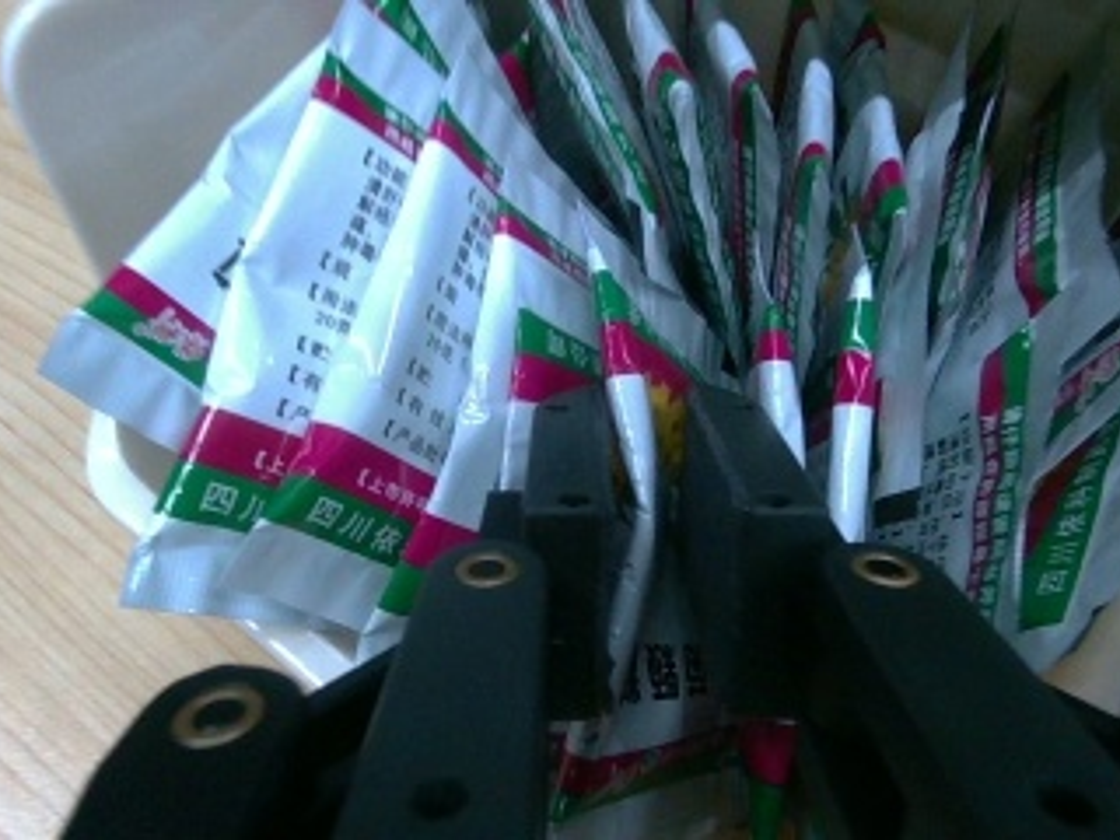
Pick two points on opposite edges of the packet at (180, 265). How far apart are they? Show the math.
Actual size ≈ 4.6 cm
Opposite edges: (108, 411), (266, 95)
Apparent size = √((266 − 108)² + (411 − 95)²) = 353 px
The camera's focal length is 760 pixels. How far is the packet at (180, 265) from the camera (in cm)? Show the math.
Distance from the camera = focal length × actual size / apparent size = 760 × 4.6 / 353 = 9.9 cm
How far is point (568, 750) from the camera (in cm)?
7.8
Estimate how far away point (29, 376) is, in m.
0.180
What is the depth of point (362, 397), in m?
0.099
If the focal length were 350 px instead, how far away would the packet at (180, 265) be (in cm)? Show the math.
Distance from the camera = focal length × actual size / apparent size = 350 × 4.6 / 353 = 4.6 cm
